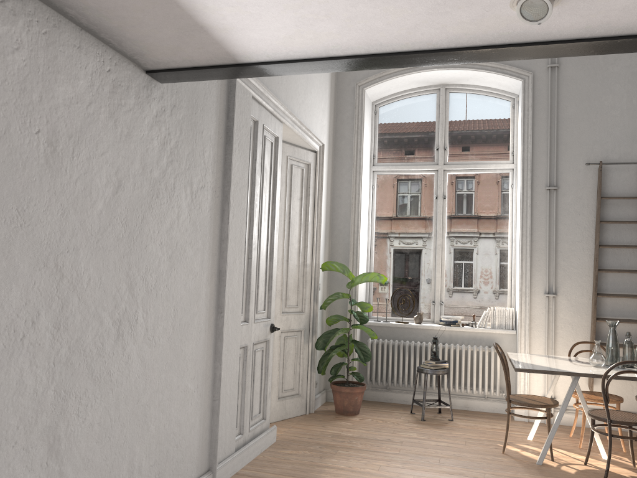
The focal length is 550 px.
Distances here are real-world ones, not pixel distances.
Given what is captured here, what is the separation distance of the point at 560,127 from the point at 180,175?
4.55m

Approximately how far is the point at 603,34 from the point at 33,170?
2.34m

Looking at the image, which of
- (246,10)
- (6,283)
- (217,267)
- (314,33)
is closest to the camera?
(6,283)

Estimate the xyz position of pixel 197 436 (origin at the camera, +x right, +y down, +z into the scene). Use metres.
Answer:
(-0.76, 1.22, 3.49)

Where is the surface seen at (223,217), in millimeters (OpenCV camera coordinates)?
(-647, -179, 3765)

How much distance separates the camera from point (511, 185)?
6.60 m

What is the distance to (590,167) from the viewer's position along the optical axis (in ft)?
19.5

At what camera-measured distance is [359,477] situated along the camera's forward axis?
401cm

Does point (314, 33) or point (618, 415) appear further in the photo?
point (618, 415)

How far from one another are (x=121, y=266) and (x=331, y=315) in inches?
144

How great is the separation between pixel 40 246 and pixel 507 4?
2.02 m

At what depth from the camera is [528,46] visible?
2.35 metres

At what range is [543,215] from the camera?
19.8 ft

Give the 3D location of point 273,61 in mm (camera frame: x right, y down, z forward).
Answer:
(-217, -879, 2659)

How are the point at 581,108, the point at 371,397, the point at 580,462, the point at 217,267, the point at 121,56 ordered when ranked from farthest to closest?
the point at 371,397, the point at 581,108, the point at 580,462, the point at 217,267, the point at 121,56

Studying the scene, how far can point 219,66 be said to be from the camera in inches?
108

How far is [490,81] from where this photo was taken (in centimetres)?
655

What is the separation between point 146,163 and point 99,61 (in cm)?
56

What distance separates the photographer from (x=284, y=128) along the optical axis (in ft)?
17.0

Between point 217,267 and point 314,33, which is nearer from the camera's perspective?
point 314,33

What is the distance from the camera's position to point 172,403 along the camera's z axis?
10.5 feet

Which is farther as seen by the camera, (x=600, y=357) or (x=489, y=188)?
(x=489, y=188)

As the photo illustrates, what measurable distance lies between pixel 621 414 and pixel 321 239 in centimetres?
333
